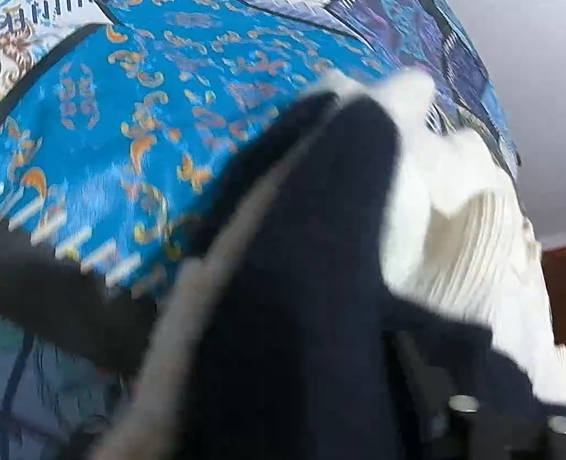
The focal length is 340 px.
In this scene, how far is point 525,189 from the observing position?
63.31 inches

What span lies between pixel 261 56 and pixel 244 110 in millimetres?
67

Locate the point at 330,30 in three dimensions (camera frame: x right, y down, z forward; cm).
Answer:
(3.4, -16.7, 24.6)

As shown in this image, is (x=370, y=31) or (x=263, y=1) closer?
(x=263, y=1)

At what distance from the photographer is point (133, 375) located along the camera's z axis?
94 millimetres

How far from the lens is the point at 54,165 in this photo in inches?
3.98

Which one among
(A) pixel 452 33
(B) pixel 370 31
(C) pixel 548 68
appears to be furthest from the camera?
(C) pixel 548 68

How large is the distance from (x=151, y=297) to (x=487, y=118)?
606 millimetres

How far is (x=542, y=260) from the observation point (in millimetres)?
1815

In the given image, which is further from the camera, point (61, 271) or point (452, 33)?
point (452, 33)

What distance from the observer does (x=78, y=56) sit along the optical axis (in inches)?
4.80

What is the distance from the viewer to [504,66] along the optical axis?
110.0 cm

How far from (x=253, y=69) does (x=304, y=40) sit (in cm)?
6.5

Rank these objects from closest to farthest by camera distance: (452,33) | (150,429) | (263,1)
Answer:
(150,429)
(263,1)
(452,33)

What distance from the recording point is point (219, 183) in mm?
130

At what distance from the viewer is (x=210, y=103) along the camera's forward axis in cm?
15.3

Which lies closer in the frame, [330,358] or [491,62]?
[330,358]

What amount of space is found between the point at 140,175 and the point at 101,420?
8.4 cm

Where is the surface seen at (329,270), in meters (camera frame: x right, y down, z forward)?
(0.012, 0.011, 0.089)

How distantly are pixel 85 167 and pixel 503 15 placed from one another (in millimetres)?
1463

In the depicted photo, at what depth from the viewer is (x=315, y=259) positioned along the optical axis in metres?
0.09

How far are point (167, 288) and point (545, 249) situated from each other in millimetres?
2541

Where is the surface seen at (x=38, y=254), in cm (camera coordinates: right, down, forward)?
(-8.2, 0.6, 9.1)
